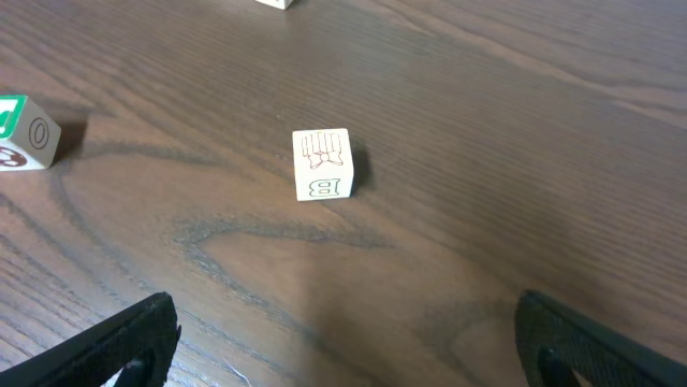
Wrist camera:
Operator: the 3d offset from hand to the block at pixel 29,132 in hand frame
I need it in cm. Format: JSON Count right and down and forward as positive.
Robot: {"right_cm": -17.1, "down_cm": -2.2, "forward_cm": 11.2}
